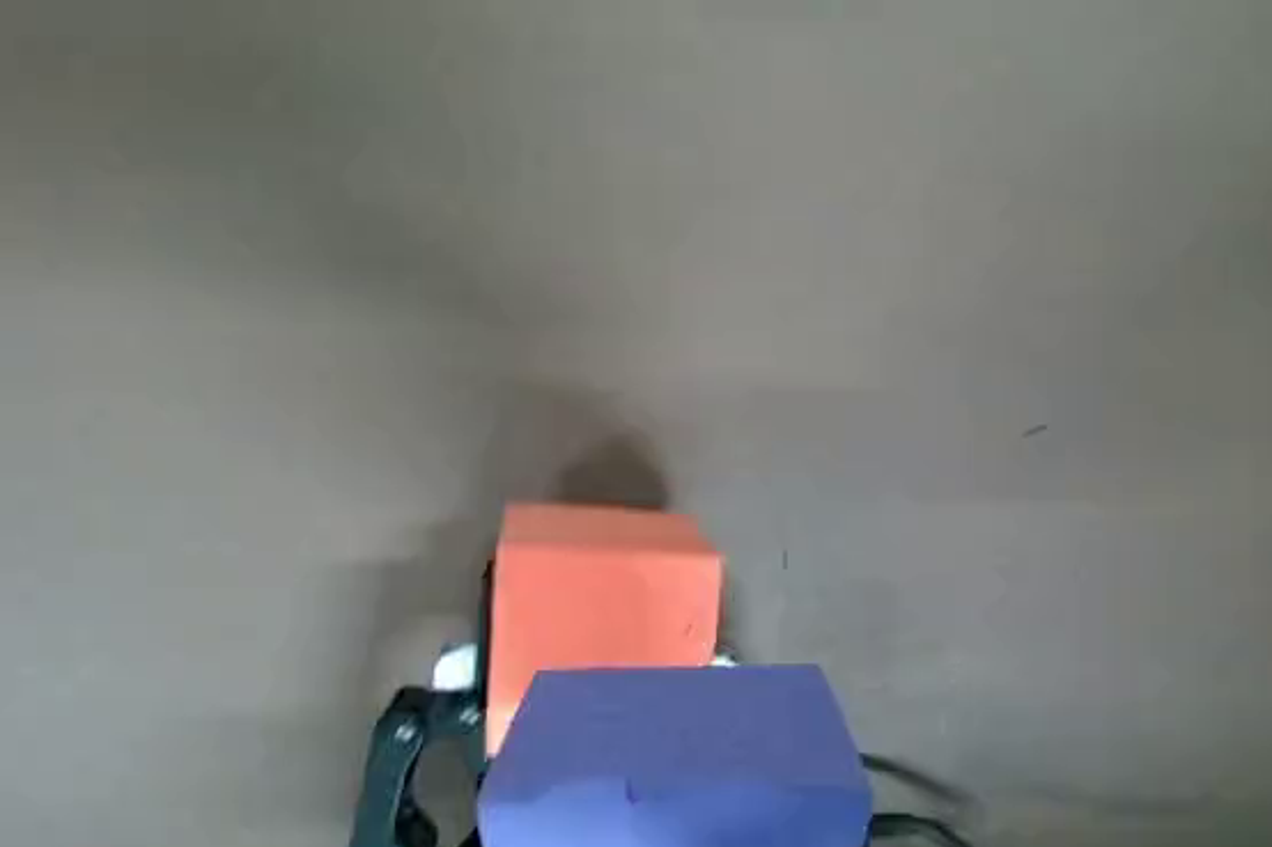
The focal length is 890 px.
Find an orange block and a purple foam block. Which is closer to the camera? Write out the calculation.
Orange block: at (605, 586), depth: about 20.7 cm
Purple foam block: at (676, 813), depth: about 12.8 cm
Comparison: 12.8 < 20.7
Answer: purple foam block
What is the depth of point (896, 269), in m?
0.30
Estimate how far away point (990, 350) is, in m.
0.32
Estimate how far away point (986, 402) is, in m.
0.32
